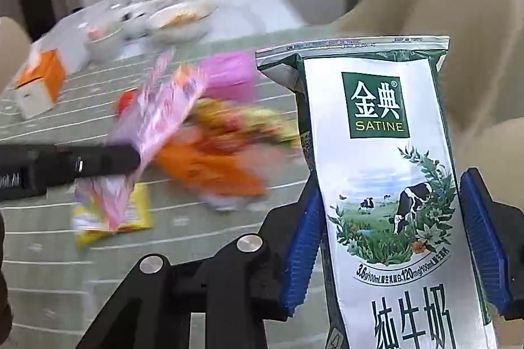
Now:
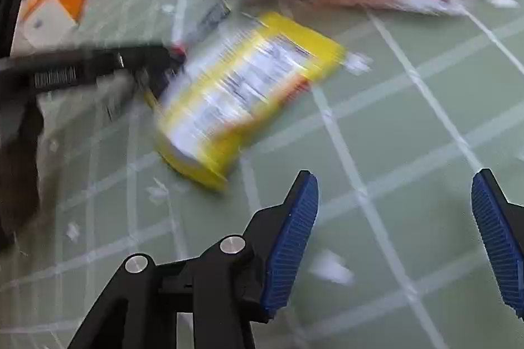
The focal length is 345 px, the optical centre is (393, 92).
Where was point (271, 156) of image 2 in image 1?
[132, 250]
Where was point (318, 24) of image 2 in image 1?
[171, 193]
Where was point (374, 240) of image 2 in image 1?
hidden
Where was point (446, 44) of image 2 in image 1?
[215, 225]
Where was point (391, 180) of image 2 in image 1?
hidden
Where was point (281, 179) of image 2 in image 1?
[133, 260]
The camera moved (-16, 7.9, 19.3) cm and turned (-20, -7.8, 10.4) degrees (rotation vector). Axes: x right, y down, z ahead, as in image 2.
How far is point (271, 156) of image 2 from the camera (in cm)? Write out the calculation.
In image 1: (132, 250)
Lens distortion: too large to triangulate
Depth ≈ 16.4 cm
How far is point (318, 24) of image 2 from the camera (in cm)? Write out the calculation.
In image 1: (171, 193)
Lens distortion: too large to triangulate
Depth ≈ 21.8 cm
